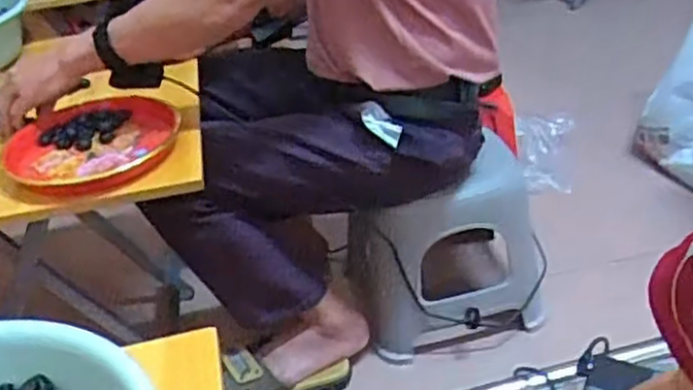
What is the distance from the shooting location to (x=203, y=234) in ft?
3.579

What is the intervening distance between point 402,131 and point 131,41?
1.285ft

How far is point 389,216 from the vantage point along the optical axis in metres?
1.150

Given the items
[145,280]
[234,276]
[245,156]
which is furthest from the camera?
[145,280]

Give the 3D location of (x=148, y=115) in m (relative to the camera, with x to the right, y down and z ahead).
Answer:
(-0.267, -0.107, 0.988)

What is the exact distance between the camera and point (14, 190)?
0.848 m

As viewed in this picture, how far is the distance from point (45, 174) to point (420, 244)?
577 mm

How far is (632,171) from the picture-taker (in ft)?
5.385

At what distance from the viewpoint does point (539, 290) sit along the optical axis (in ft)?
4.267

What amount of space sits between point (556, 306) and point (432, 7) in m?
0.599

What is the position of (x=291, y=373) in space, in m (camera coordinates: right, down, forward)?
(-0.091, 0.297, 1.219)

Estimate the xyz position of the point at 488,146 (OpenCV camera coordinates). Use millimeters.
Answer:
(239, -82, 1243)

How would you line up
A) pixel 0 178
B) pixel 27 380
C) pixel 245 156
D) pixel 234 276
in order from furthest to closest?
1. pixel 234 276
2. pixel 245 156
3. pixel 0 178
4. pixel 27 380

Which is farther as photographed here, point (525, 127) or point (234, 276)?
point (525, 127)

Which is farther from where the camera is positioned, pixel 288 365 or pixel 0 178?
pixel 288 365

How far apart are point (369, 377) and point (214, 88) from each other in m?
0.558

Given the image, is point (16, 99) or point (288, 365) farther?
point (288, 365)

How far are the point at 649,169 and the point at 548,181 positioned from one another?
21.7 centimetres

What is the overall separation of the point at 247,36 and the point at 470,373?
27.62 inches

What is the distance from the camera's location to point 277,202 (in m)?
1.070

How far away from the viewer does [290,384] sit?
1.216m

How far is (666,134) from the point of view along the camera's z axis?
5.399 ft

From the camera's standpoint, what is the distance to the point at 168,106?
39.21 inches
